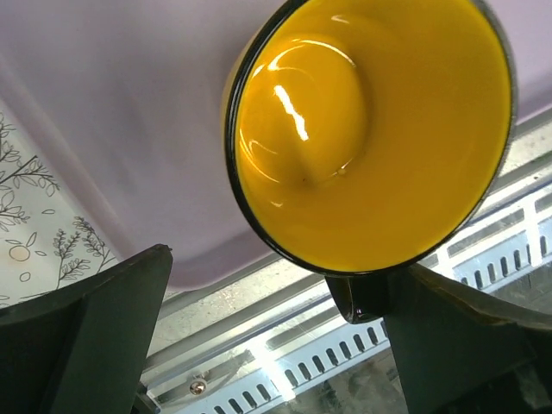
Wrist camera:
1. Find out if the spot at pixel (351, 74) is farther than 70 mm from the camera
Yes.
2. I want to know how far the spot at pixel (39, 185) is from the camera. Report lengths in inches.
About 6.3 in from the camera.
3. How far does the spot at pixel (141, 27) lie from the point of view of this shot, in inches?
Approximately 5.7 in.
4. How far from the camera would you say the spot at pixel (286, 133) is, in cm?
Approximately 15.1 cm.
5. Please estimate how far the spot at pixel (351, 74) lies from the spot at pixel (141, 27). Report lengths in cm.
It's about 9.3 cm.
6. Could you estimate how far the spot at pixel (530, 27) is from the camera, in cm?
It's 18.2 cm away.
